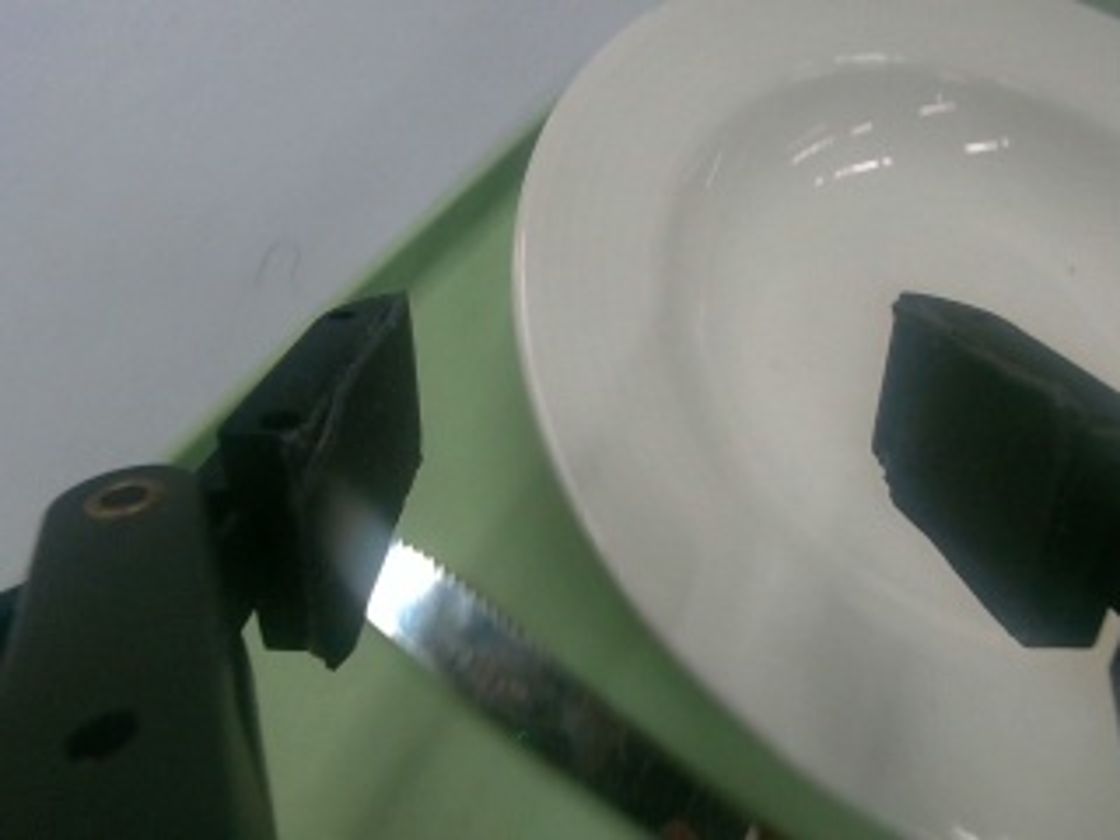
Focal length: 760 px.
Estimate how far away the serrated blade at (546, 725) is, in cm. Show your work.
True size ≈ 1.4 cm
Endpoints: (528, 748), (579, 686)
Size in the image = √((579 - 528)² + (748 - 686)²) = 80 px
Depth = focal length · true size / size in the image = 760 · 1.4 / 80 = 13.3 cm
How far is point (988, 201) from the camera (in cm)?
20.5
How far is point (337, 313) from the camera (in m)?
0.101
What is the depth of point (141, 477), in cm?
7.6
